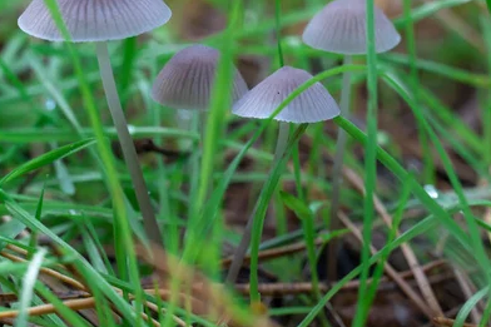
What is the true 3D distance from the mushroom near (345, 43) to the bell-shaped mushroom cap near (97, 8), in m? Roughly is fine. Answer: 0.05 m
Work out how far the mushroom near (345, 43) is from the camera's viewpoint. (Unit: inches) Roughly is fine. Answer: 8 in
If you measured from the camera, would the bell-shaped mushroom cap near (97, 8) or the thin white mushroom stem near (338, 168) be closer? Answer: the bell-shaped mushroom cap
